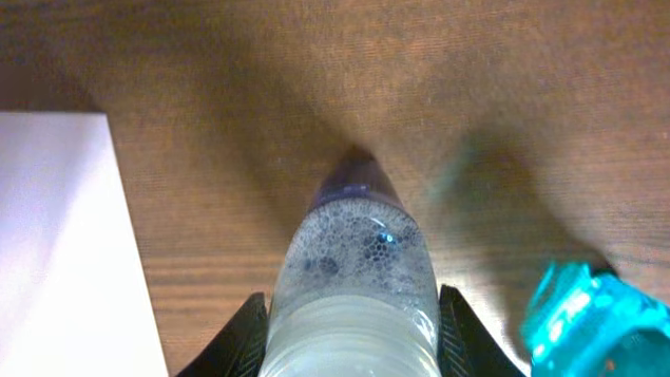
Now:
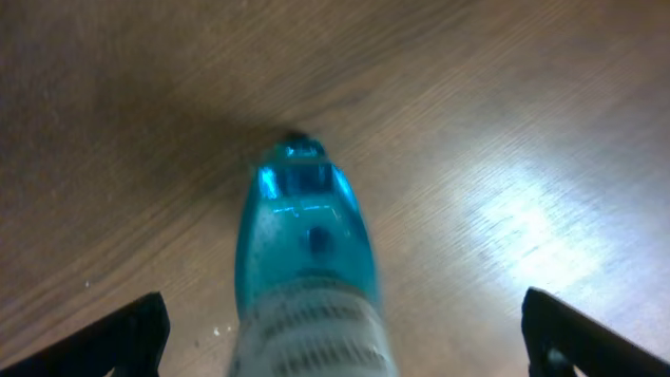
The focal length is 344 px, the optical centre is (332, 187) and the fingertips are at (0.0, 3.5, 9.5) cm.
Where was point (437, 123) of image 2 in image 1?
out of view
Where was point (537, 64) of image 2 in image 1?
out of view
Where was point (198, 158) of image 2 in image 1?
[511, 238]
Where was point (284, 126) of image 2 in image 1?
[605, 254]
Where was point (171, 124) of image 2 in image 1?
[514, 195]
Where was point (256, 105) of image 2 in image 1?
[602, 223]
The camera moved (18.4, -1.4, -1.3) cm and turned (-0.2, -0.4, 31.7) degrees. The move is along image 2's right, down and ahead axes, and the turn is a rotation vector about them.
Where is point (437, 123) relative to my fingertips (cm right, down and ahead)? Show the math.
In image 1: out of view, so can't triangulate
Depth ≈ 21.1 cm
Right of the camera = (x − centre x) × depth ÷ focal length = (437 − 332) × 21.1 ÷ 344 = 6.4 cm
Down from the camera = (y − centre y) × depth ÷ focal length = (123 − 187) × 21.1 ÷ 344 = -3.9 cm
From the fingertips = (right, down, depth) − fingertips = (6.4, -3.9, 21.1) − (0.0, 3.5, 9.5) = (6.4, -7.4, 11.6) cm
Between the fingers? no
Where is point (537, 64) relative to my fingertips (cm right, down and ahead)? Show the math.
In image 1: out of view, so can't triangulate
Depth ≈ 20.8 cm
Right of the camera ≈ 12.6 cm
Down from the camera ≈ -7.5 cm
From the fingertips = (right, down, depth) − fingertips = (12.6, -7.5, 20.8) − (0.0, 3.5, 9.5) = (12.6, -11.0, 11.3) cm
Between the fingers? no
